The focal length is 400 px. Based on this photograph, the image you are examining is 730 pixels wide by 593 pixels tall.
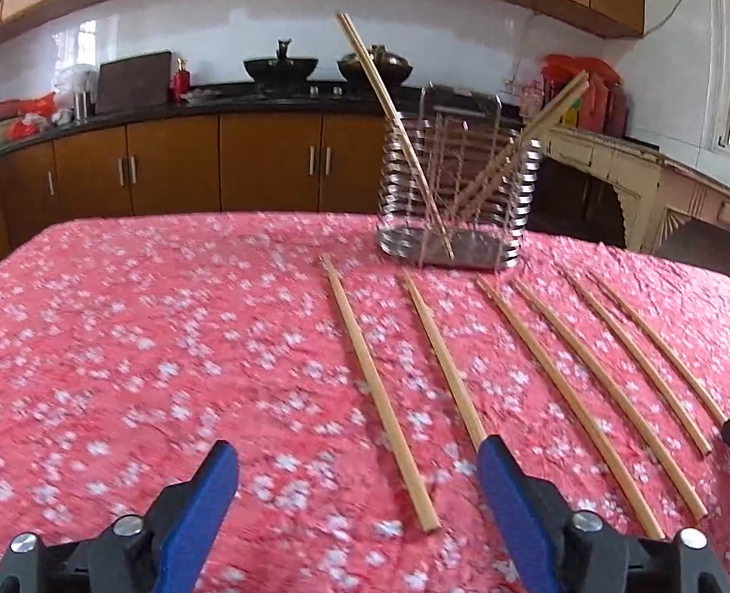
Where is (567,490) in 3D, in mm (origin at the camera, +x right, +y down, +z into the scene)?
(96, 88, 153)

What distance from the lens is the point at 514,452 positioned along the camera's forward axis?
0.174 meters

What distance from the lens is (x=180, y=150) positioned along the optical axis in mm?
1293

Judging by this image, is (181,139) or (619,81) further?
(619,81)

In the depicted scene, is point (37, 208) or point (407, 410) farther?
point (37, 208)

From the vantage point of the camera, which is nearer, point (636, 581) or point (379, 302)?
point (636, 581)

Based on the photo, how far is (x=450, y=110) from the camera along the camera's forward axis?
1.159 feet

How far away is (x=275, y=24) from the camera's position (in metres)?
1.557

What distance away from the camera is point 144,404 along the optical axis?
7.00 inches

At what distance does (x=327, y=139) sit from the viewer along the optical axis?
4.439 feet

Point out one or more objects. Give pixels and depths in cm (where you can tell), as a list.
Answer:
- wire utensil holder (458, 179)
- pink floral tablecloth (103, 373): 19.4 cm

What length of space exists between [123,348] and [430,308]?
21.6cm

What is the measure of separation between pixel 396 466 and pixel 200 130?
143.7 cm

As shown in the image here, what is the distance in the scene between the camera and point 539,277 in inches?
14.71

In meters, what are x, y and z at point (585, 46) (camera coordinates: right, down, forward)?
(1.248, -1.478, 1.693)

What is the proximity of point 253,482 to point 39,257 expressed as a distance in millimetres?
377

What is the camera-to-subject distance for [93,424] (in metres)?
0.159

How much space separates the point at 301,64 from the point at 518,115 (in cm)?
117.5
